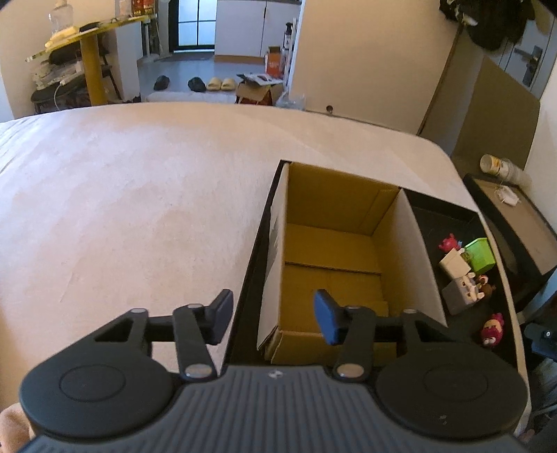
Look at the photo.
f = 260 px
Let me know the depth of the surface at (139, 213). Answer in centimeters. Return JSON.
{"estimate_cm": 35.2}
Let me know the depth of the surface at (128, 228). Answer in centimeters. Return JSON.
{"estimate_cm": 33.1}
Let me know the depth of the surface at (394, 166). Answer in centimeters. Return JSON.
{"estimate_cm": 51.1}
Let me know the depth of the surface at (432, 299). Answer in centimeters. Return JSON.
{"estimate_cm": 21.2}
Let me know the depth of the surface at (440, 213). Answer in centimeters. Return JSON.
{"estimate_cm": 43.3}
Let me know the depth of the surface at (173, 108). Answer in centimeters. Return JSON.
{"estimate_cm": 57.8}
